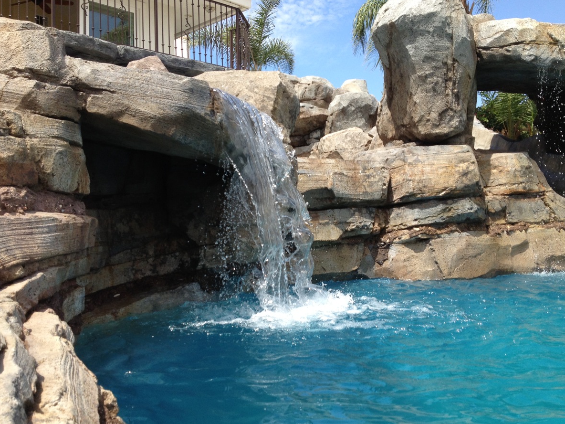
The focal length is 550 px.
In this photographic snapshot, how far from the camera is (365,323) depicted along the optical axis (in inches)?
200

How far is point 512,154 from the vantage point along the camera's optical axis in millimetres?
8217

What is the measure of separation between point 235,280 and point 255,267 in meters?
0.29

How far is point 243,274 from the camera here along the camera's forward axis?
6.78 meters

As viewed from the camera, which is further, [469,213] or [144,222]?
[469,213]

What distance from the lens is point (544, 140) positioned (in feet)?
35.8

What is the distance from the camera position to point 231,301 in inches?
248

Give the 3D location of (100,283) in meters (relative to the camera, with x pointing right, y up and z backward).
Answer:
(-1.89, -0.75, -5.74)

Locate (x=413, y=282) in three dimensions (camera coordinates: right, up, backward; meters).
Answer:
(1.75, -0.95, -7.33)

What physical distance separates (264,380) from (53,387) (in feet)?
5.98

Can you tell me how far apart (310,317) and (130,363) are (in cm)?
194

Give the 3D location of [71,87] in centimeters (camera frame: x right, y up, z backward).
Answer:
(-171, 101, -449)

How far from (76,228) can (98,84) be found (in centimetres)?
129

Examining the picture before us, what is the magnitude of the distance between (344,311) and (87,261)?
8.36 feet

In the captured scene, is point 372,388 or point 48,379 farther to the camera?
point 372,388

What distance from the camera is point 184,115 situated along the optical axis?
16.0 ft

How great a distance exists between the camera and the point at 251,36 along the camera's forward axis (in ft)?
68.9

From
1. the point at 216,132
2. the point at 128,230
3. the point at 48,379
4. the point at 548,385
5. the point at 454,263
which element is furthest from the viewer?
the point at 454,263

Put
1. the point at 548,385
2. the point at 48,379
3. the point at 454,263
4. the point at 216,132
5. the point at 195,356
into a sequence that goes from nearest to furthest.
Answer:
the point at 48,379 → the point at 548,385 → the point at 195,356 → the point at 216,132 → the point at 454,263

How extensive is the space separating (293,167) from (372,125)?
11.4m

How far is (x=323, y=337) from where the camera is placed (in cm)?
466

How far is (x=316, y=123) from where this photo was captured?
55.3 feet
